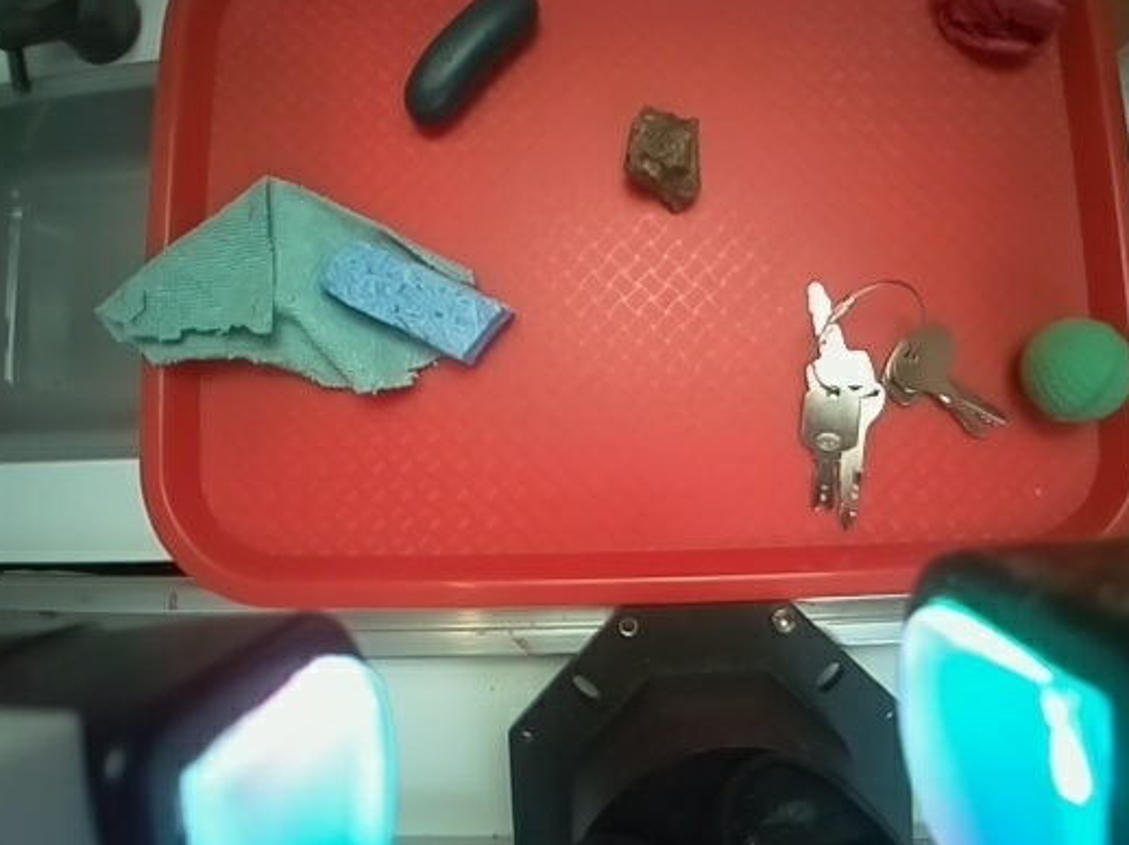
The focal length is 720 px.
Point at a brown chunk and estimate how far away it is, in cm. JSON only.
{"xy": [663, 149], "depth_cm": 28.1}
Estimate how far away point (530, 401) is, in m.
0.29
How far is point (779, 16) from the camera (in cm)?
30.7
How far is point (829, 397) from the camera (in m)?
0.29
